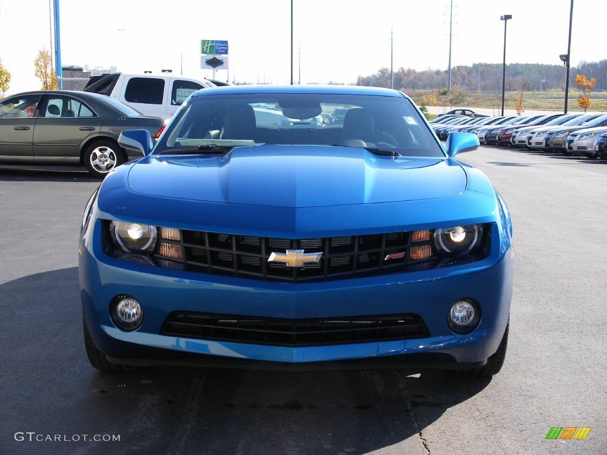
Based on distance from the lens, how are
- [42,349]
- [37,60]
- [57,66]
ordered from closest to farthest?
[42,349] → [37,60] → [57,66]

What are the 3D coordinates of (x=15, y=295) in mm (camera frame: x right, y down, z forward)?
(-2026, 481, 5293)

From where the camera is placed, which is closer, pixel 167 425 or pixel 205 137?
pixel 167 425

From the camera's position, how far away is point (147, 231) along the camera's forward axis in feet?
10.4

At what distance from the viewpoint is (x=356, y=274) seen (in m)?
3.02

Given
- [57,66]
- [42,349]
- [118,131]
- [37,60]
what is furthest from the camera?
[57,66]

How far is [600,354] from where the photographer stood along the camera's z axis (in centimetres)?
416

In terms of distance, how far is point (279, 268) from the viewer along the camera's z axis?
9.89 ft

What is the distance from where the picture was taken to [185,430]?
3.08m

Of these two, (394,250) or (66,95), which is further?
(66,95)

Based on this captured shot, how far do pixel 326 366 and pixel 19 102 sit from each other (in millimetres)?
11881

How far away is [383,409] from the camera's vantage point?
3.32m

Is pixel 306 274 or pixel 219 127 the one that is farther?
pixel 219 127

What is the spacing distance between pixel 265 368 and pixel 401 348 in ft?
1.81

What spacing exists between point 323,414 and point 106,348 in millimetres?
970

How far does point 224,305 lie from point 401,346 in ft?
2.37

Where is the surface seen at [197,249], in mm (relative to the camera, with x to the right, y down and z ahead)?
(-438, 92, 3104)

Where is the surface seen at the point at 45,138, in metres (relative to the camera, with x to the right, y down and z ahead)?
(-4.44, -1.54, 12.97)

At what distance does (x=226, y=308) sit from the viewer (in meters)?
2.96

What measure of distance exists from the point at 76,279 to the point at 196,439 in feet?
10.2

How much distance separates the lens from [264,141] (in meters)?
4.50

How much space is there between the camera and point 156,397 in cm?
343

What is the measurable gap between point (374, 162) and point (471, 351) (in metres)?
1.18
